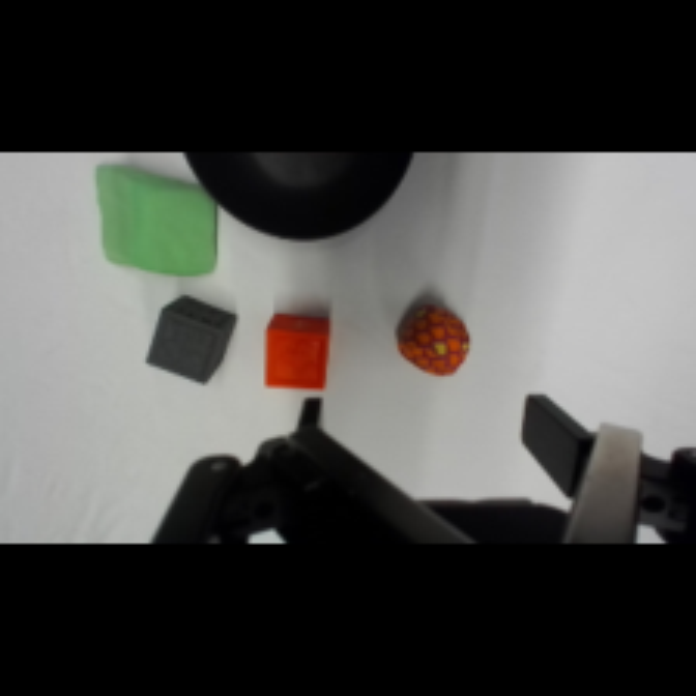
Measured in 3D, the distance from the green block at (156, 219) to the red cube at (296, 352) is 16 cm.
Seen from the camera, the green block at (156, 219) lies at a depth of 30 cm.
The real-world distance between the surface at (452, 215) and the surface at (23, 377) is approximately 46 cm.
